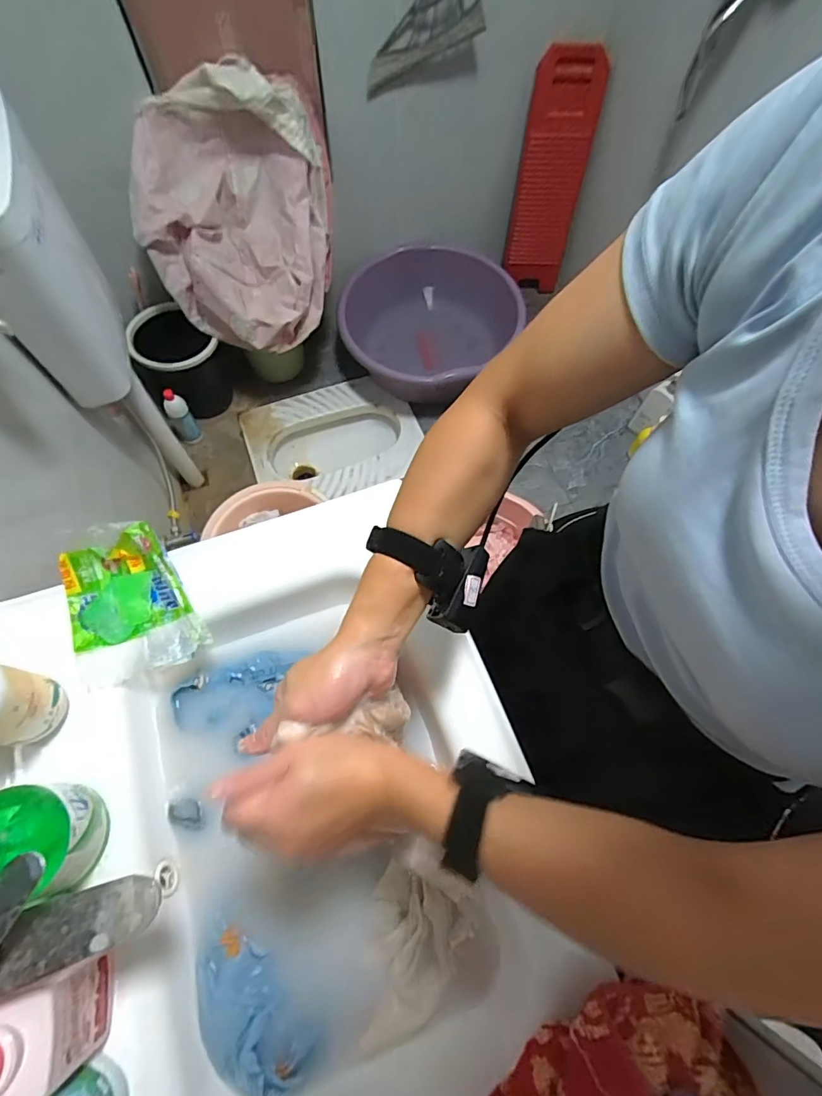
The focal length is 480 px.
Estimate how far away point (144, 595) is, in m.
0.46
